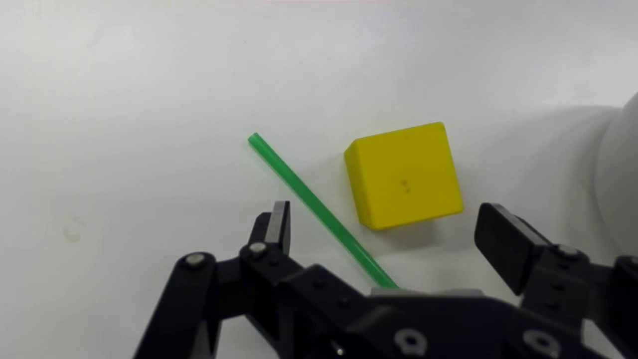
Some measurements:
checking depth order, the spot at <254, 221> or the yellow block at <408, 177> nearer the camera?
The yellow block at <408, 177>, I think.

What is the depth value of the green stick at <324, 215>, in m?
Its depth is about 0.241 m.

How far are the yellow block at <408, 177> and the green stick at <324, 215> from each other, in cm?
roughly 6.9 cm

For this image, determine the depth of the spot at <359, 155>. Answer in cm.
Somewhere near 19.5 cm.

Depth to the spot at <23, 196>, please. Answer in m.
I'd estimate 0.239 m.

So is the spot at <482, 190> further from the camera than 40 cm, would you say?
Nope.

